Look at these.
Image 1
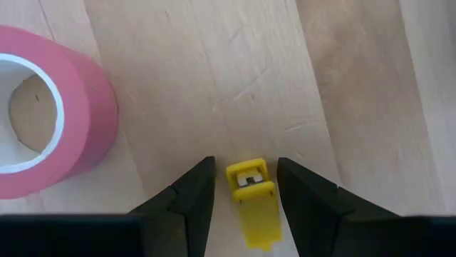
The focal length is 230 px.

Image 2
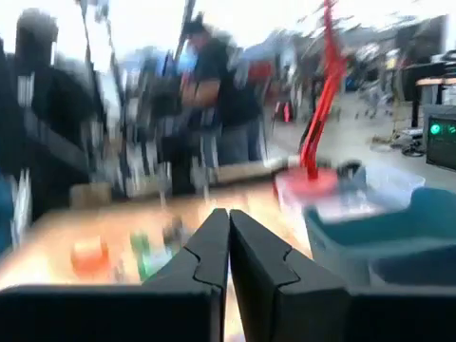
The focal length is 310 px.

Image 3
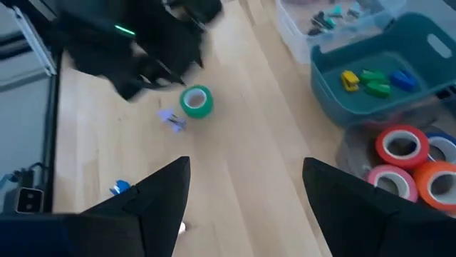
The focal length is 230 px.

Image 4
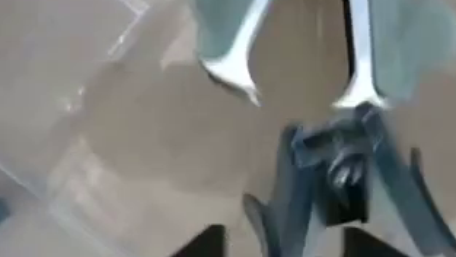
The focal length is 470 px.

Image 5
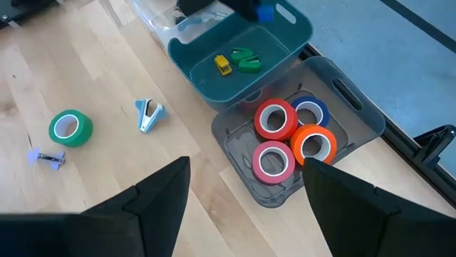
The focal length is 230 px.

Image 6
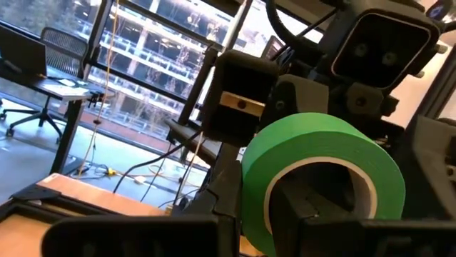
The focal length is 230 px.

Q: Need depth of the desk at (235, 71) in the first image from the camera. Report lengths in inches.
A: 4.2
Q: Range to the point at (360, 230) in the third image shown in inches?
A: 2.7
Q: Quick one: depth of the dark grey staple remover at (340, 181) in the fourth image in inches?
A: 4.7
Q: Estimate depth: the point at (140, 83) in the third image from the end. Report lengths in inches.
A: 4.7
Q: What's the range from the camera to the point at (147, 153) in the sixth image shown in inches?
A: 123.0
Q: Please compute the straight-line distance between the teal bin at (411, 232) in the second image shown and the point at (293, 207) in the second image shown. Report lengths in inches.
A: 8.0
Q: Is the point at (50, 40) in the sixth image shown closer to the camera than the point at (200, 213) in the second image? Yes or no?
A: No.
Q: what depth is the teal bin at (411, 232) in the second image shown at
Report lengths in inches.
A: 18.6
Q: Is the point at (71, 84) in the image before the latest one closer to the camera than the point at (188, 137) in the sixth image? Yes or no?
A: Yes.
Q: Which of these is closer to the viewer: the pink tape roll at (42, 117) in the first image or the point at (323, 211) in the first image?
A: point at (323, 211) in the first image
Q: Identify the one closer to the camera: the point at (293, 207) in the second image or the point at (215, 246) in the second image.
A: point at (215, 246) in the second image
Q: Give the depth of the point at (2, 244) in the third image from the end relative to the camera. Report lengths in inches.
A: 5.2
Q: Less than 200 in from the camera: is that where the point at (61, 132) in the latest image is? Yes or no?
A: Yes.
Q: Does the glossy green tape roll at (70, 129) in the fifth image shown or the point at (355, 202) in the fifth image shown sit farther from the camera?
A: glossy green tape roll at (70, 129) in the fifth image shown
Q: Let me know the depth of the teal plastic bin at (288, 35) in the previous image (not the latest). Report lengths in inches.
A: 15.8
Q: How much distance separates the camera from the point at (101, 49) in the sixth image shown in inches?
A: 119.3
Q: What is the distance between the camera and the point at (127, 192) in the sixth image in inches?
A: 82.0
